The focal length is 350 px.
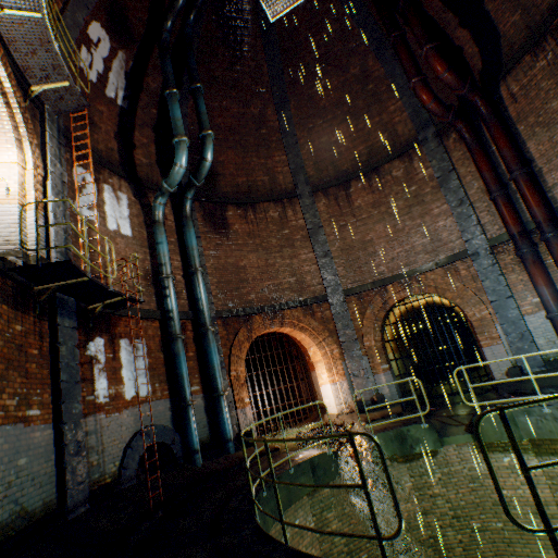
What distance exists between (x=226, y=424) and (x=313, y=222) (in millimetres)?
8931

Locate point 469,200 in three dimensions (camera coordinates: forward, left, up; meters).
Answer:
(12.93, -6.86, 2.84)

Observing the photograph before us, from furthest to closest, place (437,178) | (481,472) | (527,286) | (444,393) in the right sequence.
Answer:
(444,393) → (437,178) → (527,286) → (481,472)

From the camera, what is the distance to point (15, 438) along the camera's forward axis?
5344 mm

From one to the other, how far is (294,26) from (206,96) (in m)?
4.76

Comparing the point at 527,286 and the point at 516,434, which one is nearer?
the point at 516,434

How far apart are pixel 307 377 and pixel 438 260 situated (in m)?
7.79

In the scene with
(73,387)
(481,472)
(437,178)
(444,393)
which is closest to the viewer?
(73,387)

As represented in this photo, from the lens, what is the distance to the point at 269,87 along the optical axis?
51.8 ft

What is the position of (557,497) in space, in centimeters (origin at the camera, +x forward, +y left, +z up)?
(853, -655, -516)

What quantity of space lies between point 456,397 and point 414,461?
562cm

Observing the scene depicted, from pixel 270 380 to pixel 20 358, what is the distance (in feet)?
55.6

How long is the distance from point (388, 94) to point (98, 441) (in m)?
16.1

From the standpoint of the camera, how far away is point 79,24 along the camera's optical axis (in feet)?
33.3

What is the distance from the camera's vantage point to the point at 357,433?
3.69 meters

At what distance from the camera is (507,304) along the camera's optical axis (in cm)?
1190

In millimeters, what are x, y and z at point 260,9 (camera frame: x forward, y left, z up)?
(14277, 798, 11089)

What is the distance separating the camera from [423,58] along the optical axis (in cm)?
1138

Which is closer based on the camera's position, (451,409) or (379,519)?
(379,519)

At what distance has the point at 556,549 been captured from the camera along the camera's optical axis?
9.63 feet

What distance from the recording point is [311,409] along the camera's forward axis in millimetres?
15956

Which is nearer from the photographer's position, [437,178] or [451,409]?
[451,409]

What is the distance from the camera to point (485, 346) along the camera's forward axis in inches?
491
